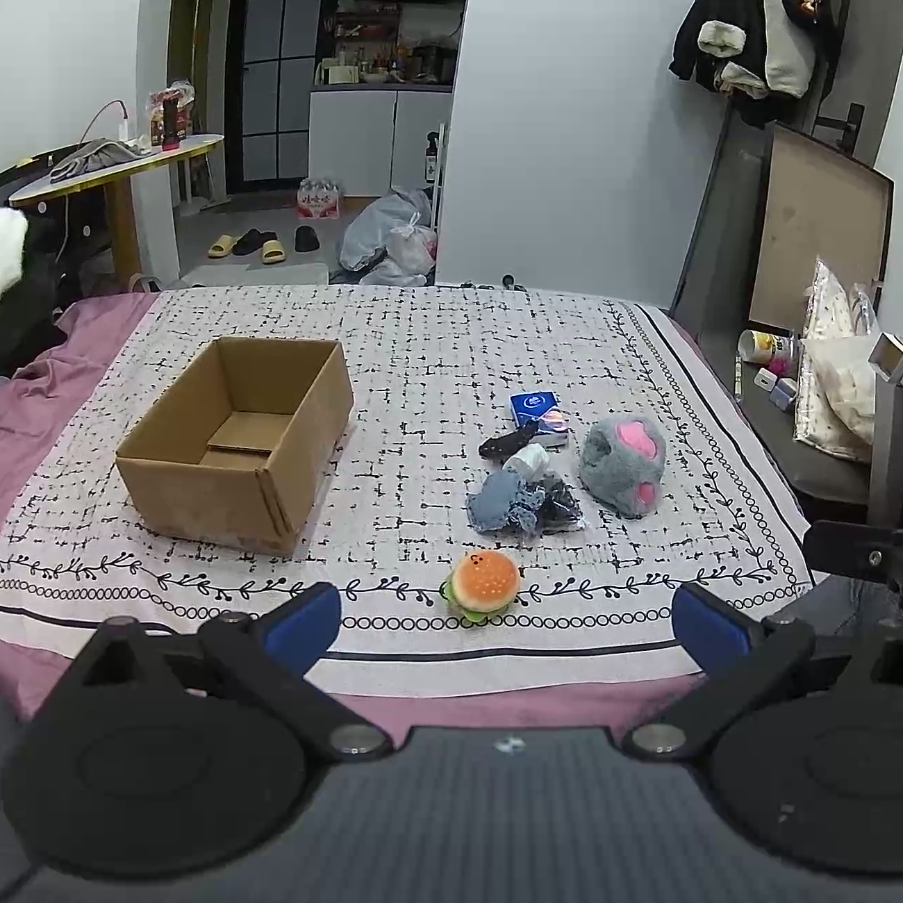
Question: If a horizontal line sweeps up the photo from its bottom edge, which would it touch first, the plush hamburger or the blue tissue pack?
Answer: the plush hamburger

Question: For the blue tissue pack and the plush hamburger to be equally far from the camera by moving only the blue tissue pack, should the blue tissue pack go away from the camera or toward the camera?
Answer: toward the camera

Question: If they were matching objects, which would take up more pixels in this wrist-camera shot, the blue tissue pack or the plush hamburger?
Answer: the plush hamburger

